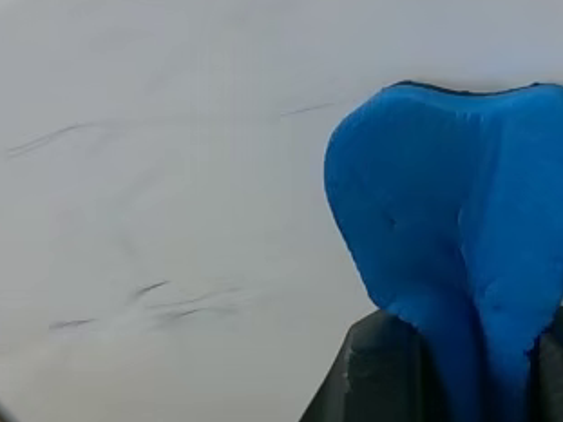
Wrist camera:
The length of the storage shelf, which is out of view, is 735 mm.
Give me the range from the camera to the point at (496, 143). Measure in cm. Tell me briefly.

Somewhere near 8.2 centimeters.

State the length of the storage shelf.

735 mm

Camera-to-point at (469, 203) range (cm)? Tell me briefly.

It's 8.4 centimeters away.

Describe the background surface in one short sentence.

It is a pale, whitish-grey surface with a few dark scuff marks.

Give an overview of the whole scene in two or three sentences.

A bright blue, smooth-looking piece with a groove down it rises from dark parts at the lower right, and it is probably part of the gripper. Behind it is a plain pale surface with several thin dark streaks, mostly at the lower left. No other distinct object stands out.

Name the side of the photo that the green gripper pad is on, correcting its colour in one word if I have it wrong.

Blue

